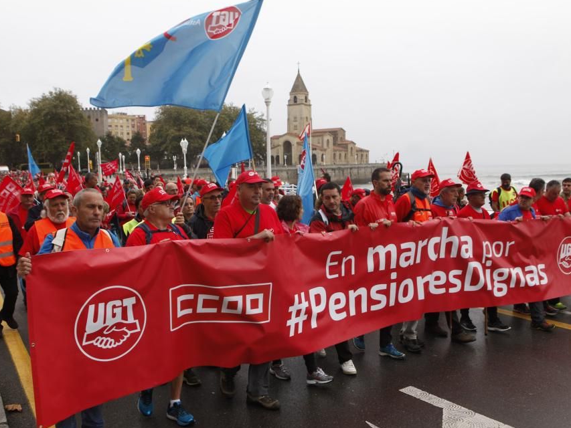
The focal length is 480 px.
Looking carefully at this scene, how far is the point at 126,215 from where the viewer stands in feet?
32.4

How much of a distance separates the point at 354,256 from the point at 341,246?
7.8 inches

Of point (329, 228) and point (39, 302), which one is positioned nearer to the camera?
point (39, 302)

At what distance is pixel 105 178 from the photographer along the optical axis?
25.8 metres

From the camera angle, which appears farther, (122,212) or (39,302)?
(122,212)

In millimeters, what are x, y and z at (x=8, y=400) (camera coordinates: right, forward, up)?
(-2587, 4467, -1740)

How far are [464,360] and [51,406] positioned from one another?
13.3ft

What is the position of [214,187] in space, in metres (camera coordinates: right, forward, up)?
(-0.81, 5.47, 0.30)

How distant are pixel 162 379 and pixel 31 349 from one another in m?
1.03

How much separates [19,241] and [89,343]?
13.5 feet

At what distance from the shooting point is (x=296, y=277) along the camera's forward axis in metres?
4.35

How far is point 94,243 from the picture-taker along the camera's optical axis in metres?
3.62

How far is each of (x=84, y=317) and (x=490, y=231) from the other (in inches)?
177

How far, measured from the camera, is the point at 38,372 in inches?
119

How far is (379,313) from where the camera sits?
4.97 m

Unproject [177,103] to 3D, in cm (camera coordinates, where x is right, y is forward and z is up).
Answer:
(-120, 531, 122)

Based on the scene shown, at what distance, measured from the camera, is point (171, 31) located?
526cm

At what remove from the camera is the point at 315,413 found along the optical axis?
13.6 feet

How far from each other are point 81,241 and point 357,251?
2571 millimetres

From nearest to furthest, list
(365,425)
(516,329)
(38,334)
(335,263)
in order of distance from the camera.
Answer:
(38,334), (365,425), (335,263), (516,329)

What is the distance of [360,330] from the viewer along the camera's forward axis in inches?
189

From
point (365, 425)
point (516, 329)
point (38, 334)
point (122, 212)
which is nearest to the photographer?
point (38, 334)

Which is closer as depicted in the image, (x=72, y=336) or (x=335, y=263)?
(x=72, y=336)
